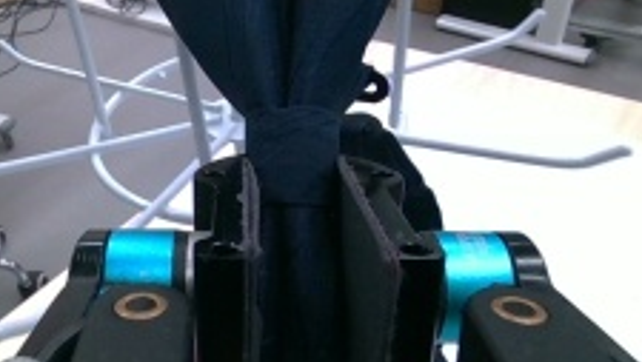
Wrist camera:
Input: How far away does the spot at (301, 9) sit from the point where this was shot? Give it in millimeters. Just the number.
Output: 86
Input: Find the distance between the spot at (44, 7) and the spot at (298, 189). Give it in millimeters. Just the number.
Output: 2724
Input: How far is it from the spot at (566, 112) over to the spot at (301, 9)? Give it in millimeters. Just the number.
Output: 587
